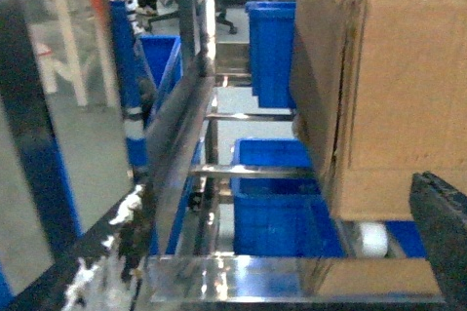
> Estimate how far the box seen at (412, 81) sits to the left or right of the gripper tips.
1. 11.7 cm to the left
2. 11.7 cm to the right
2.
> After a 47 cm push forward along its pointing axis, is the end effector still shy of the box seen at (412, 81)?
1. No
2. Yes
1.
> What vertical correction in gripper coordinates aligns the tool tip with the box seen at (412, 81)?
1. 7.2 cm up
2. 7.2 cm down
2.
